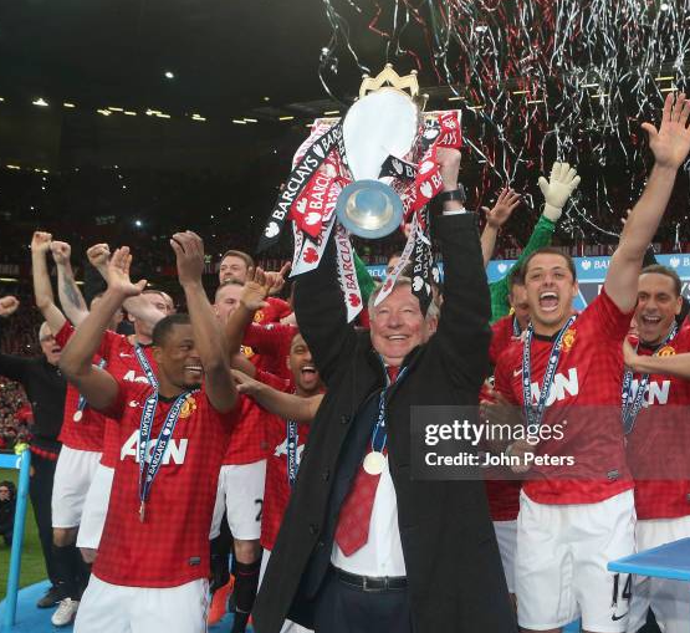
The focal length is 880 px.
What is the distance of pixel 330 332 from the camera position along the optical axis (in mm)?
2708

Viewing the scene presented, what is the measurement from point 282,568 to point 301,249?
953 mm

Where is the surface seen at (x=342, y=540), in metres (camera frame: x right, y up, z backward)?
(-0.01, -0.62, -2.41)

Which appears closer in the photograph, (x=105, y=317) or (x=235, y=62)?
(x=105, y=317)

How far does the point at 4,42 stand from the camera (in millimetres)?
18960

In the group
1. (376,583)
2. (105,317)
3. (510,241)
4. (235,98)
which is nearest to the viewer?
(376,583)

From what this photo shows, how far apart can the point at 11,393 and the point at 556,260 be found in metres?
23.2

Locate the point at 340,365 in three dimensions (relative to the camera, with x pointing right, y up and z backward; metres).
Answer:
(-0.02, -0.15, -2.69)

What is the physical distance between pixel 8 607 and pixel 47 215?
84.4ft

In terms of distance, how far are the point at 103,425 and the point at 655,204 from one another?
3.53m

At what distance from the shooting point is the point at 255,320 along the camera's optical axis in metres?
5.01

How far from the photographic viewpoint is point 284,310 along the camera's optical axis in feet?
17.4

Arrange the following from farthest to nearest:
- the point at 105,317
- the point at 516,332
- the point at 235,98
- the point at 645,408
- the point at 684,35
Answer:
the point at 235,98 → the point at 684,35 → the point at 516,332 → the point at 645,408 → the point at 105,317

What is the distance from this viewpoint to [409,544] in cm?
228

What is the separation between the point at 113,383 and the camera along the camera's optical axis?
3.21 m

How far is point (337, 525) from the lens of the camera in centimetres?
241

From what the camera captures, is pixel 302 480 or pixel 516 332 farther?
pixel 516 332

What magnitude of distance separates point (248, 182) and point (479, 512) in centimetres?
2612

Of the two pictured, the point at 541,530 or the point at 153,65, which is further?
the point at 153,65

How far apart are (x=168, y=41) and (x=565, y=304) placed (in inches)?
646

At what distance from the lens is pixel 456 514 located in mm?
2372

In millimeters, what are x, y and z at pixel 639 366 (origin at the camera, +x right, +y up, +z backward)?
(1072, -181, -3190)

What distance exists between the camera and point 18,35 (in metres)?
18.4
